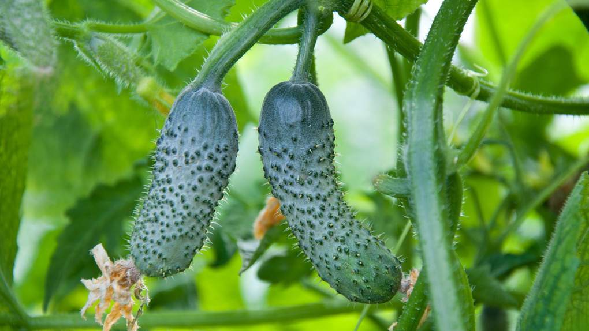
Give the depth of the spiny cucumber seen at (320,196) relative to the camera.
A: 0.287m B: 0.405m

A

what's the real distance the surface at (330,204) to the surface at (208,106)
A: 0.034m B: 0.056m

B

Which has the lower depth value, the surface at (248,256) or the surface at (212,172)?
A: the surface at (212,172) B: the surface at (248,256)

A

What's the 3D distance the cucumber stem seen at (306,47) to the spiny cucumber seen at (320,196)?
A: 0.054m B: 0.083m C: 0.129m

A

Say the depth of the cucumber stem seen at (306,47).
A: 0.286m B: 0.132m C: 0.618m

A

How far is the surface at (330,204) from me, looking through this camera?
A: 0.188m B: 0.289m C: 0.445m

B

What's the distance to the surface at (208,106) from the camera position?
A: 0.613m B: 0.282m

B

